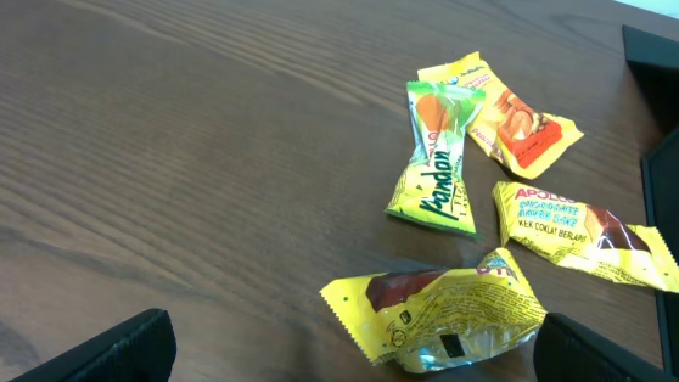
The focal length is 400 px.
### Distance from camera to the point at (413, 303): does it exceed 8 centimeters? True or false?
True.

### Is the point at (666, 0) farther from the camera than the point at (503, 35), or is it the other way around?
That's the point at (666, 0).

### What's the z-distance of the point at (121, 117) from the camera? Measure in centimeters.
The camera is 27.9 centimeters from the point at (121, 117).

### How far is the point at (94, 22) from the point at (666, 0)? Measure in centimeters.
Roughly 64.8 centimeters in a straight line.

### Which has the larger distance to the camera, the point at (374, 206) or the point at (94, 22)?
The point at (94, 22) is farther.

